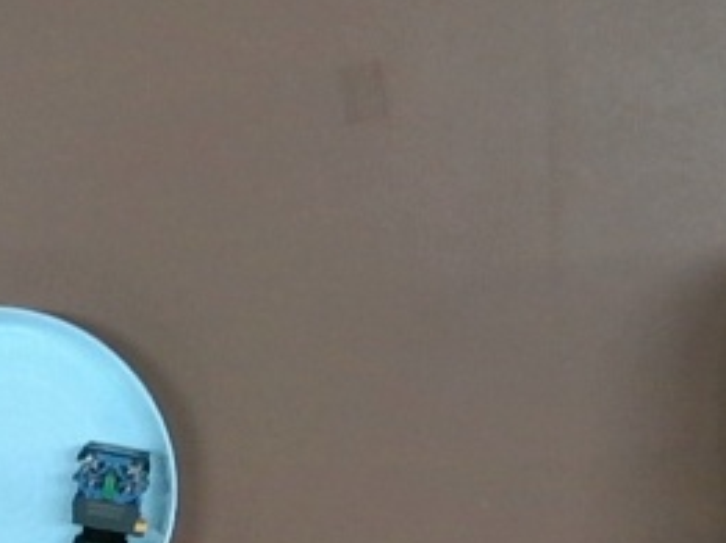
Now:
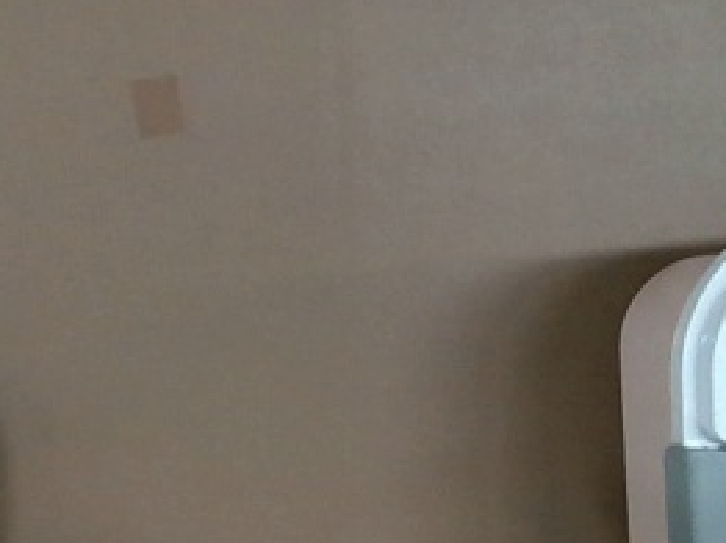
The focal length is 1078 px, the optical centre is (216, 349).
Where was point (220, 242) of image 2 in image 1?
[424, 230]
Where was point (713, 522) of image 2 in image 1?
out of view
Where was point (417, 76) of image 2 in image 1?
[627, 61]
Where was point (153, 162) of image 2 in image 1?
[358, 148]
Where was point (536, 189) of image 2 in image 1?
out of view
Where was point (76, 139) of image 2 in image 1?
[280, 126]
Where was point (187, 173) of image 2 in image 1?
[391, 159]
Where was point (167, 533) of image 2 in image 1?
[365, 528]
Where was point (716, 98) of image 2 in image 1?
out of view
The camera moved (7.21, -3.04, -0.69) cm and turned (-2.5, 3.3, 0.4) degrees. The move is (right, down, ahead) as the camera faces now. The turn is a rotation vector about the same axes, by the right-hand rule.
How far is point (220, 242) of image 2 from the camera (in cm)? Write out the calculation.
Match in image 1: (424, 230)
Lens distortion: small
Without the rotation = (424, 230) rotated by (2.5, -3.3, -0.4) degrees = (360, 182)
Shift in x = 360 - 220 = 140 px
Pixels from centre = 360 - 216 = 144 px
Depth = (focal length * move right - pixels from centre * move ahead) / shift = (1078 * 7.21 - 144 * (-0.69)) / 140 = (7772.38 - (-99.36)) / 140 = 7871.74 / 140 = 56.2 cm
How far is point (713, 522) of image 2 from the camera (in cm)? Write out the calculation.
Match in image 1: out of view, so can't triangulate
Estimated depth ≈ 41.5 cm
